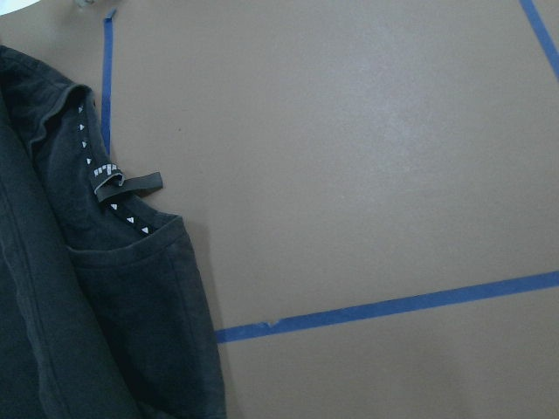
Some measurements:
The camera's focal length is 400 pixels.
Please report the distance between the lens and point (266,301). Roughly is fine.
About 30 cm.

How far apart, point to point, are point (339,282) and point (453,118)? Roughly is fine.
About 16 cm.

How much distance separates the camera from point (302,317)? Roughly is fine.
About 29 cm.

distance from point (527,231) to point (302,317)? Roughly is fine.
About 17 cm.

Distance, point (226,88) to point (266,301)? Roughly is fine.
About 20 cm.

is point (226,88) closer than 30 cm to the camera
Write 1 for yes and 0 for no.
0

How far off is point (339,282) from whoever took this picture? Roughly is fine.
About 30 cm.

